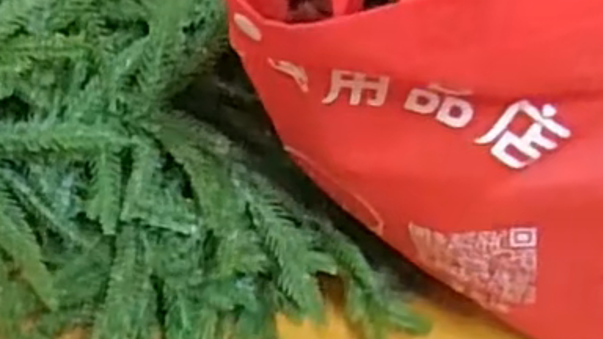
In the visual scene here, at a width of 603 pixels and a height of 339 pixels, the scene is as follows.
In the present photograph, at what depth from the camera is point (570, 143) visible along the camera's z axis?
0.35 meters

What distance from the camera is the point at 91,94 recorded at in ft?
1.38

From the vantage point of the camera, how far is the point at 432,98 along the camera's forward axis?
0.35 metres

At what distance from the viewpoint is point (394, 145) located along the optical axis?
1.165 ft

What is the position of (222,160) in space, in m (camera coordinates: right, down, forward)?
(-0.038, -0.004, 0.448)

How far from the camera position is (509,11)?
11.73 inches

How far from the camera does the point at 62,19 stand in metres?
0.41

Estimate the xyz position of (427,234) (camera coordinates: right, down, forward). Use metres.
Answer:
(0.050, 0.027, 0.392)

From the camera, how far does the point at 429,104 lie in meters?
0.35

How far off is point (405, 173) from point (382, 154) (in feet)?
0.04

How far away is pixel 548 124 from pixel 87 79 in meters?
0.20

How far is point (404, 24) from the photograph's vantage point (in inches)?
11.63

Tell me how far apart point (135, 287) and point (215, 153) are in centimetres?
7.6

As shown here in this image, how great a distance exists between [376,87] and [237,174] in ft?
0.38

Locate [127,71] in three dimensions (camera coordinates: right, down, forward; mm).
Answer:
(-79, -45, 423)

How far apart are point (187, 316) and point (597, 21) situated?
8.38 inches

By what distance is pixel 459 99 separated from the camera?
13.62 inches
